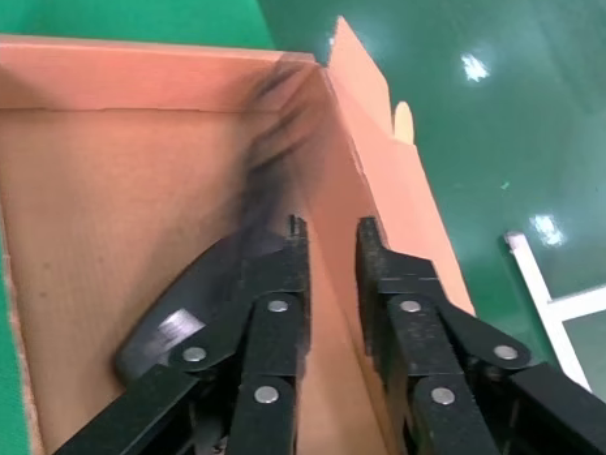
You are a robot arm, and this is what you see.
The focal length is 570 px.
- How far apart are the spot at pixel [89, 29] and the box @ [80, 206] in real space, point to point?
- About 5.4in
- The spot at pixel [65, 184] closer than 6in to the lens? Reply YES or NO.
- NO
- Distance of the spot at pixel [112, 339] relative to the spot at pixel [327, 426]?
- About 5.0in
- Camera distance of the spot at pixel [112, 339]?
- About 11.5in
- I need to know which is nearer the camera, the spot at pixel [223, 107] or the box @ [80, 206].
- The box @ [80, 206]
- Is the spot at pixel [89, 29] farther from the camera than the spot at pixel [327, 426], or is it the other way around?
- The spot at pixel [89, 29]
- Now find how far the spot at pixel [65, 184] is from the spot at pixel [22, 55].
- About 2.8in
